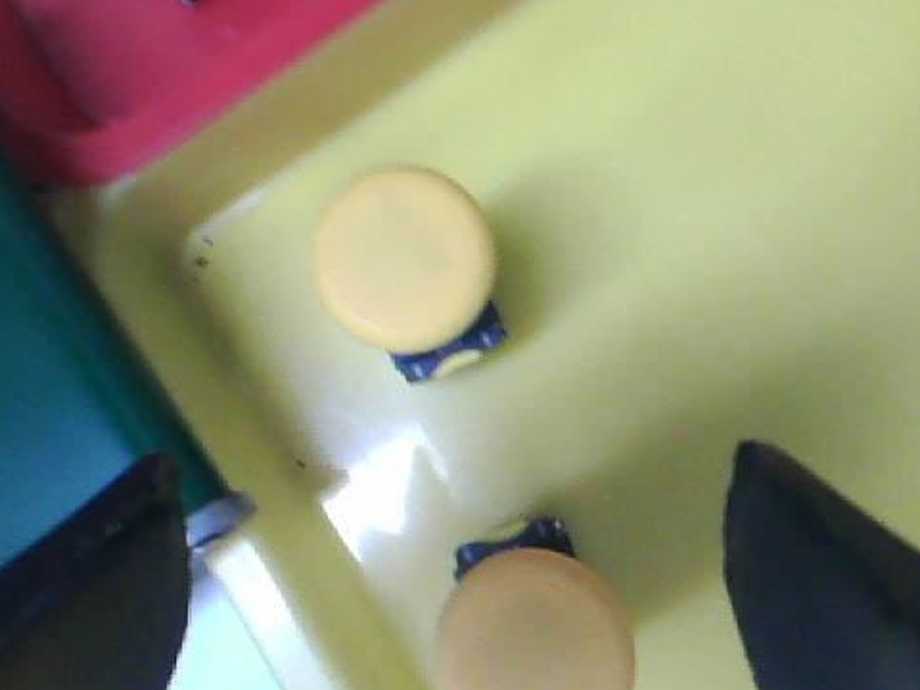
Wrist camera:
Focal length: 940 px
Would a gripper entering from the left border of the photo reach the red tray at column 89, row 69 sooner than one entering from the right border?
Yes
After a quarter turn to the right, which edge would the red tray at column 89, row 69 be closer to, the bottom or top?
Top
